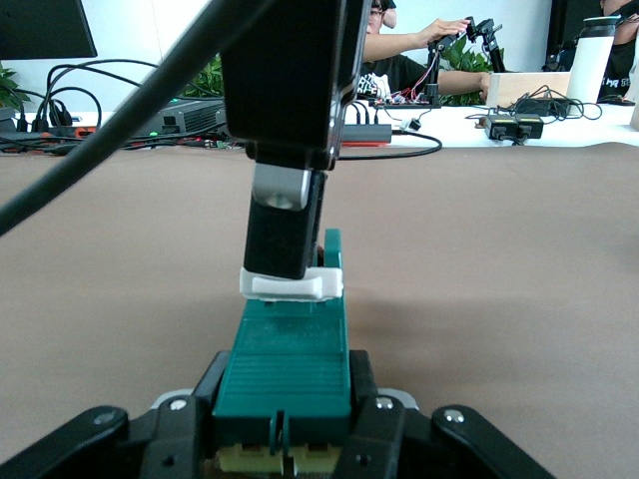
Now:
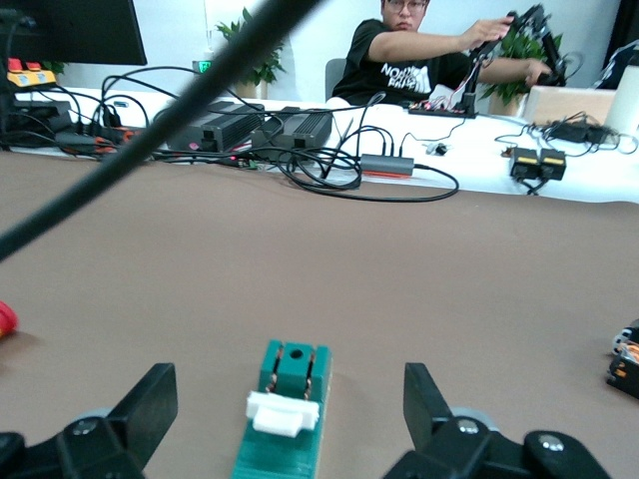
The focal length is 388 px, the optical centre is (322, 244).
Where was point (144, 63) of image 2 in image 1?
[94, 55]
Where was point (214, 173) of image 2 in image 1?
[178, 153]
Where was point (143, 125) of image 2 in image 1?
[96, 120]
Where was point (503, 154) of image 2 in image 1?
[477, 126]
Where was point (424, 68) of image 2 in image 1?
[384, 76]
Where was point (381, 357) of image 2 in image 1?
[401, 268]
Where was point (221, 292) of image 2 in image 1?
[195, 234]
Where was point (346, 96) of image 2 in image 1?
hidden
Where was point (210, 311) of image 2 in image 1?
[182, 250]
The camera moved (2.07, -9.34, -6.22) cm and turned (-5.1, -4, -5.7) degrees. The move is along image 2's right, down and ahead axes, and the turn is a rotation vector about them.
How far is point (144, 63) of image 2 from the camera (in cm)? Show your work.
In image 1: (94, 55)
Lens distortion: small
With the camera's turn undone = (94, 55) rotated by (5.1, 4, 5.7) degrees = (140, -3)
Parallax in y = -3 − 63 = -66 px
Pixels from centre = -3 − 244 = -247 px
Depth = (focal length × move down − pixels from centre × move ahead) ÷ parallax = (388 × (-9.34) − (-247) × (-6.22)) ÷ (-66) = (-3623.92 − 1536.34) ÷ (-66) = -5160.26 ÷ (-66) = 78.2 cm
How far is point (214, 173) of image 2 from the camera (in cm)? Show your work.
In image 1: (178, 153)
Lens distortion: small
With the camera's turn undone = (178, 153) rotated by (5.1, 4, 5.7) degrees = (216, 106)
Parallax in y = 106 − 173 = -67 px
Pixels from centre = 106 − 244 = -138 px
Depth = (focal length × move down − pixels from centre × move ahead) ÷ parallax = (388 × (-9.34) − (-138) × (-6.22)) ÷ (-67) = (-3623.92 − 858.36) ÷ (-67) = -4482.28 ÷ (-67) = 66.9 cm
